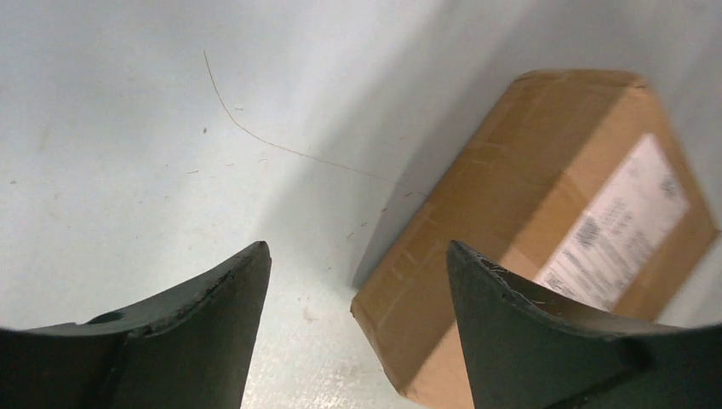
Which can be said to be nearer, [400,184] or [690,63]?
[400,184]

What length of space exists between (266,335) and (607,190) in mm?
216

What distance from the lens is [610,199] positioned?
19.3cm

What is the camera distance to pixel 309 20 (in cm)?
18.0

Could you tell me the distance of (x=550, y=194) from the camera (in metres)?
0.18

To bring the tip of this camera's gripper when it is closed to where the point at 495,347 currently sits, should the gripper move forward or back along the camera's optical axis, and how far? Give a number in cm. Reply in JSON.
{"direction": "back", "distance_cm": 5.3}

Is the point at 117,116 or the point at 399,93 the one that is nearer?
the point at 117,116

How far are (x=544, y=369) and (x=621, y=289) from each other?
0.644 feet

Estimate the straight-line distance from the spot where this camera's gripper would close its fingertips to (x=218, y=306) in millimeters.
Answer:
64

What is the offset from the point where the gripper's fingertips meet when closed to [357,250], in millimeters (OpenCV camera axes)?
(-2, 12, 89)

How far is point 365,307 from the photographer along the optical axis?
22.8 centimetres

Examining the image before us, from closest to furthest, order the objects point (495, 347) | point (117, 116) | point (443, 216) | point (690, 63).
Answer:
point (495, 347), point (117, 116), point (443, 216), point (690, 63)

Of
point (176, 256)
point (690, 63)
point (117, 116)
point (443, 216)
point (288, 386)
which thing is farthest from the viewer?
point (690, 63)

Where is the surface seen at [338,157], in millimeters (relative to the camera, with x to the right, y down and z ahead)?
(-14, -28, 211)

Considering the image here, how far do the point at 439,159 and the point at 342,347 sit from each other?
14.8 cm

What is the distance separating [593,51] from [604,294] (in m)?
0.17

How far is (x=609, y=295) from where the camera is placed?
0.22 meters

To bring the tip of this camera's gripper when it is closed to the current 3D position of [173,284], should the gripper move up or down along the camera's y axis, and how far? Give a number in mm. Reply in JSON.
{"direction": "down", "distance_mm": 26}

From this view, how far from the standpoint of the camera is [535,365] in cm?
7.4

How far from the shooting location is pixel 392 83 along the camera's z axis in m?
0.21

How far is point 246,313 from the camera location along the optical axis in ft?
0.40

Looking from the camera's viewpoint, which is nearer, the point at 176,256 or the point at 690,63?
the point at 176,256

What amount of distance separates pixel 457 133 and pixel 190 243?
17.2 cm

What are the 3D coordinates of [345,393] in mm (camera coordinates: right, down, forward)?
(-14, 144, 280)

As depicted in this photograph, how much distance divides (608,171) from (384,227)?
0.13 metres

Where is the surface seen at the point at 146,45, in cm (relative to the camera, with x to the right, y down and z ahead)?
(-9.5, -7.0, 15.9)

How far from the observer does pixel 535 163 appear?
19.1 cm
